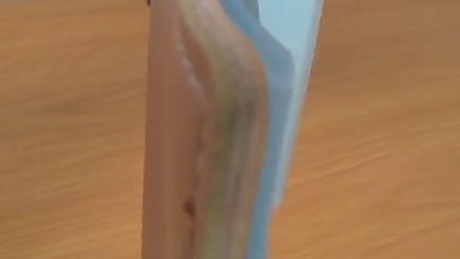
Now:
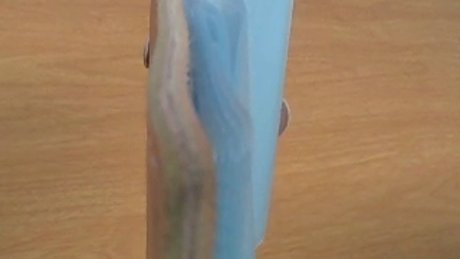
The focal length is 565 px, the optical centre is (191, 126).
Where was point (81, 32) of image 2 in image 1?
[65, 73]
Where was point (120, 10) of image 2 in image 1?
[102, 45]
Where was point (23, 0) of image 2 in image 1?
[5, 50]
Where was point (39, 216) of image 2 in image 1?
out of view
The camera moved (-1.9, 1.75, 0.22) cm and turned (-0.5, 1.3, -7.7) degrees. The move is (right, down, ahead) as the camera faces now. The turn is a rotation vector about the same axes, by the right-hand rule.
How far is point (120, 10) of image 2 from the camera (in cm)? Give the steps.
Same point in image 1: (102, 45)
Lens distortion: small
With the camera's turn undone = (102, 45) rotated by (0.5, -1.3, 7.7) degrees = (101, 28)
Disparity in x = 101 − 120 = -19 px
Pixels from centre = 101 − 191 = -90 px
Depth = (focal length × move right − pixels from centre × move ahead) / disparity = (565 × (-1.9) − (-90) × 0.22) / (-19) = (-1073.5 − (-19.8)) / (-19) = -1053.7 / (-19) = 55.5 cm
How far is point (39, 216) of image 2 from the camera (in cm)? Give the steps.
Same point in image 1: out of view, so can't triangulate
Estimated depth ≈ 37.8 cm
